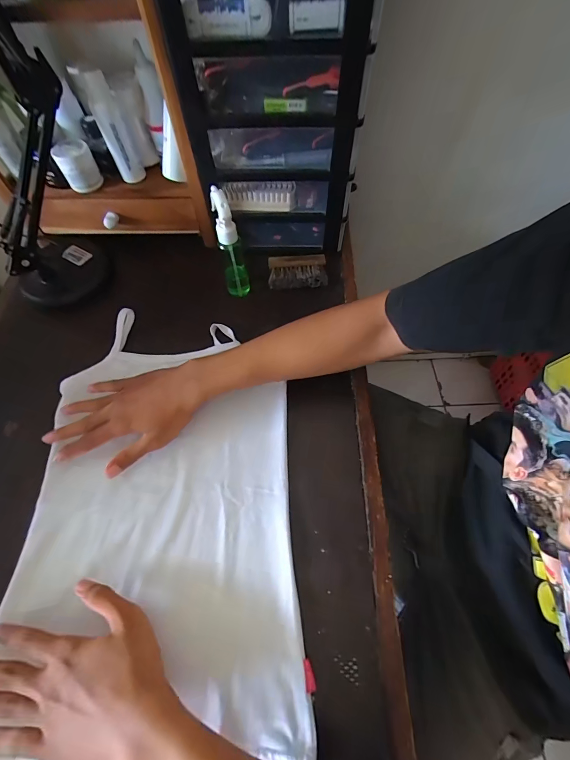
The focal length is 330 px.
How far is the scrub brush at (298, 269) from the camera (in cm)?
53.3
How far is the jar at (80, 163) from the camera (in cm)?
48.2
